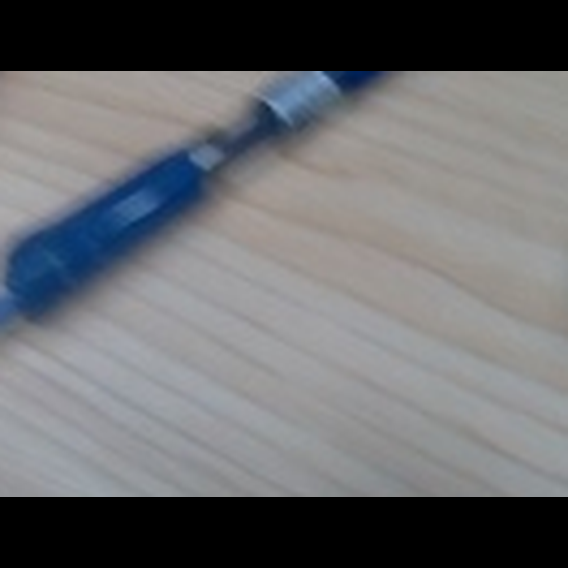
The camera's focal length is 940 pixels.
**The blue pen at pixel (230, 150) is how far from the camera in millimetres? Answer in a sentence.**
The distance from the camera to the blue pen at pixel (230, 150) comes out to 189 millimeters.

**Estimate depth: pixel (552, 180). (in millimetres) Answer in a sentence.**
In this image, the depth of pixel (552, 180) is roughly 203 millimeters.

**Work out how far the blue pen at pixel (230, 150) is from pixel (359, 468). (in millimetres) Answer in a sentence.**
The blue pen at pixel (230, 150) and pixel (359, 468) sit about 69 millimeters from each other.

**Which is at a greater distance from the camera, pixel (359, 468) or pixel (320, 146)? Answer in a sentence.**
Seen from the camera, of pixel (359, 468) and pixel (320, 146) the further one is pixel (320, 146).

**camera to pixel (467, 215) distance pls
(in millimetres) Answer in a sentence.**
Seen from the camera, pixel (467, 215) lies at a depth of 195 millimeters.

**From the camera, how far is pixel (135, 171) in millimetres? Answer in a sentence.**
Looking through the camera, pixel (135, 171) is about 181 millimeters away.

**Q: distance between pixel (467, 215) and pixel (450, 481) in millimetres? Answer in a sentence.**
The estimated distance from pixel (450, 481) to pixel (467, 215) is 60 millimeters.

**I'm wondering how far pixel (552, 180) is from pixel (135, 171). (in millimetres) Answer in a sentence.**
The real-world distance between pixel (135, 171) and pixel (552, 180) is approximately 85 millimeters.

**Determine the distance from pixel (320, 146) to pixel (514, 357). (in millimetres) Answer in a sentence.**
Pixel (320, 146) and pixel (514, 357) sit about 61 millimeters from each other.

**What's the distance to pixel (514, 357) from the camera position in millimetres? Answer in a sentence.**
Looking through the camera, pixel (514, 357) is about 174 millimeters away.

